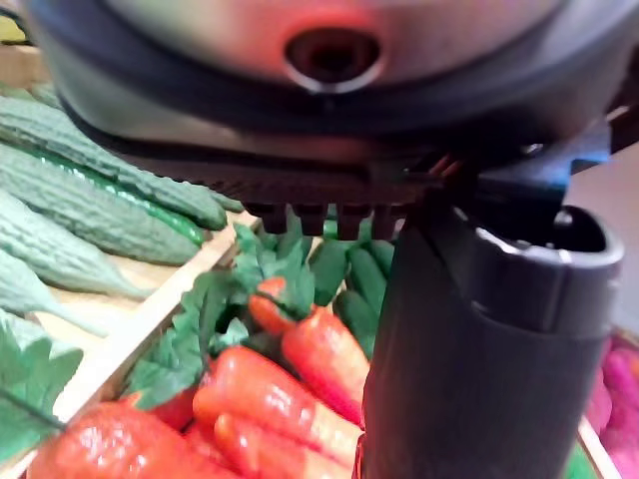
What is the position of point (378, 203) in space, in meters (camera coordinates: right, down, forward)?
(0.010, -0.012, 0.067)

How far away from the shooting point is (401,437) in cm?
6.1

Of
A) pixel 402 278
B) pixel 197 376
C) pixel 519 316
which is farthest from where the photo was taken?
pixel 197 376

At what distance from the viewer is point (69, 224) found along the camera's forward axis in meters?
0.23

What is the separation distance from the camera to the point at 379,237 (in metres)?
0.10

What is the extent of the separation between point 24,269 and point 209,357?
140 mm

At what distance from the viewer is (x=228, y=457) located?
0.15 meters

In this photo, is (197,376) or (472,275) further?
(197,376)

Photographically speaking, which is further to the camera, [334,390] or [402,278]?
[334,390]

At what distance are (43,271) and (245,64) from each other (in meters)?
0.25

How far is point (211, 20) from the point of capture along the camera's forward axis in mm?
35

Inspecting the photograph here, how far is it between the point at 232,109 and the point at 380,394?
6.5 centimetres

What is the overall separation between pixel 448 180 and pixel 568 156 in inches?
0.72

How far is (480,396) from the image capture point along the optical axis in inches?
1.76

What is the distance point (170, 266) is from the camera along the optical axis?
0.874ft

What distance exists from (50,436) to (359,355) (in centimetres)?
16.6

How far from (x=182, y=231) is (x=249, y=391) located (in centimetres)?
16.9

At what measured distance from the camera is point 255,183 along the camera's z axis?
0.06 metres

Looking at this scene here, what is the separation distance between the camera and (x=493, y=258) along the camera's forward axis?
0.04m

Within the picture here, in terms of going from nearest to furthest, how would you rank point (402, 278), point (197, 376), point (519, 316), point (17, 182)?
point (519, 316)
point (402, 278)
point (197, 376)
point (17, 182)

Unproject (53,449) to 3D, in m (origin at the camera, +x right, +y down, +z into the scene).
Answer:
(-0.118, 0.082, 0.122)

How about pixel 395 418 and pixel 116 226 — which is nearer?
pixel 395 418

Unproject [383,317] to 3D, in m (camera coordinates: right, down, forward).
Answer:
(0.012, 0.015, 0.072)
